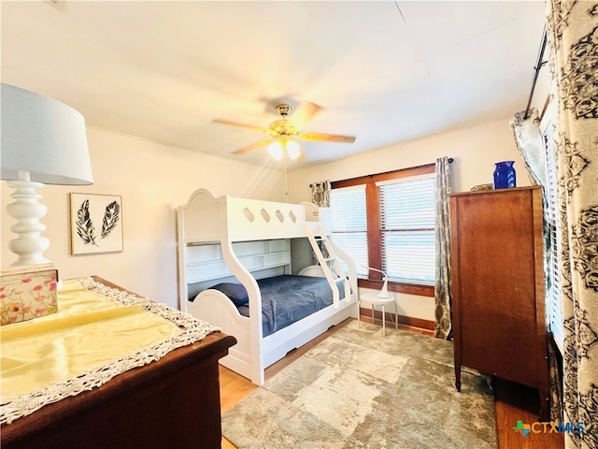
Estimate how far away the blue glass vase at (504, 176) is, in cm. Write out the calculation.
Endpoints: (504, 161), (504, 188)
Actual span: about 21.5 cm
Apparent span = 188 - 161 = 27 px
Focal length: about 250 px
Depth = focal length * actual span / apparent span = 250 * 21.5 / 27 = 199.1 cm
